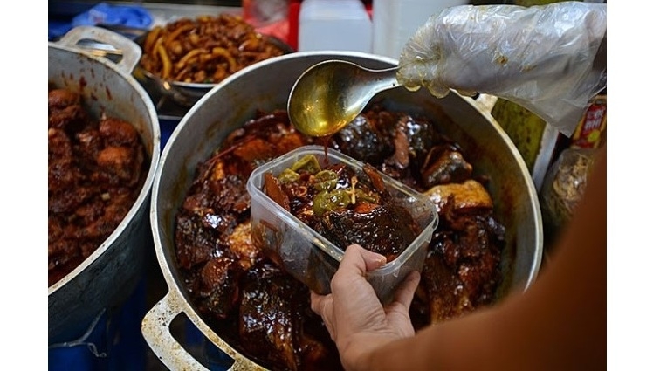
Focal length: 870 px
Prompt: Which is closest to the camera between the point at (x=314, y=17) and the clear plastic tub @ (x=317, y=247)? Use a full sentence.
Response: Between the point at (x=314, y=17) and the clear plastic tub @ (x=317, y=247), the lens is nearest to the clear plastic tub @ (x=317, y=247).

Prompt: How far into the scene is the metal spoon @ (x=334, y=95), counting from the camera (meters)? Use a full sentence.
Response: The metal spoon @ (x=334, y=95) sits 0.892 meters from the camera.

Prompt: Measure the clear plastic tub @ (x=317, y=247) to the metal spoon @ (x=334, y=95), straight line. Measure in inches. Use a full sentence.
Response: The actual distance between the clear plastic tub @ (x=317, y=247) and the metal spoon @ (x=334, y=95) is close to 7.4 inches.

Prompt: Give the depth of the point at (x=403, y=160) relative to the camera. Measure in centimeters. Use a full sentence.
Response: Along the camera's viewing axis, the point at (x=403, y=160) is 96.5 centimeters out.

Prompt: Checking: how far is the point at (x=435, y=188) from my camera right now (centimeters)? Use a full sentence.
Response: Looking through the camera, the point at (x=435, y=188) is about 92.7 centimeters away.

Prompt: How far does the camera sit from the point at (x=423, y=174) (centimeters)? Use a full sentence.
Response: The distance from the camera to the point at (x=423, y=174) is 96.3 centimeters.

